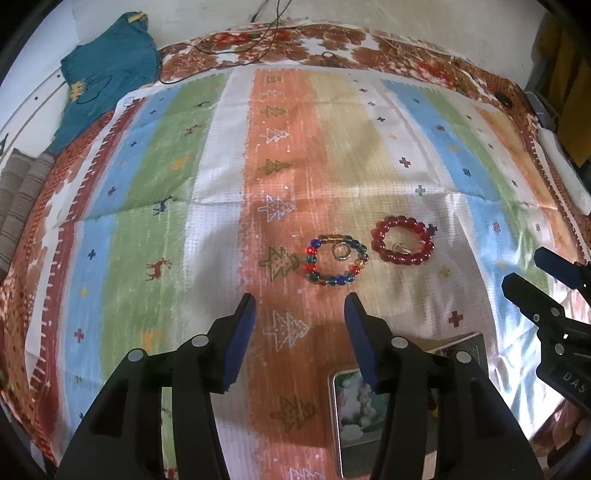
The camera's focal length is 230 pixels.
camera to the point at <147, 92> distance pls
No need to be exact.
408 mm
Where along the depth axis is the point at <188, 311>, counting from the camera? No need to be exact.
200 mm
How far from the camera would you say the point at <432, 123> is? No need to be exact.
366 mm
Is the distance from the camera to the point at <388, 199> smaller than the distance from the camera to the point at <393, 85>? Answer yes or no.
yes
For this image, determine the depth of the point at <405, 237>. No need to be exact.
247 mm
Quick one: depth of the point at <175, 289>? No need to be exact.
210 mm
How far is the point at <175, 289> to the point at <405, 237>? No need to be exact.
264 mm
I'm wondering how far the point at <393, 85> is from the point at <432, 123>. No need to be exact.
165 mm
